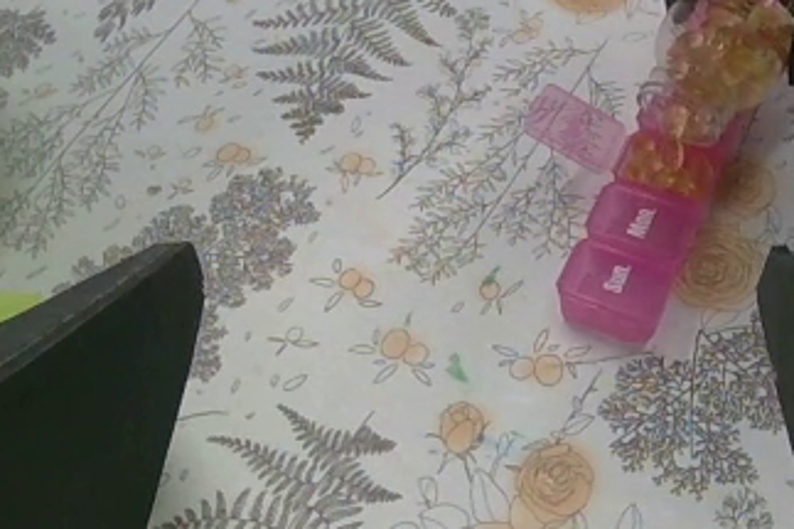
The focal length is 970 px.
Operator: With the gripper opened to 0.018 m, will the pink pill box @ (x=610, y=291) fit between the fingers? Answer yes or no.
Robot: No
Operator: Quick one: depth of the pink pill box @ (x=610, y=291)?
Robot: 355 mm
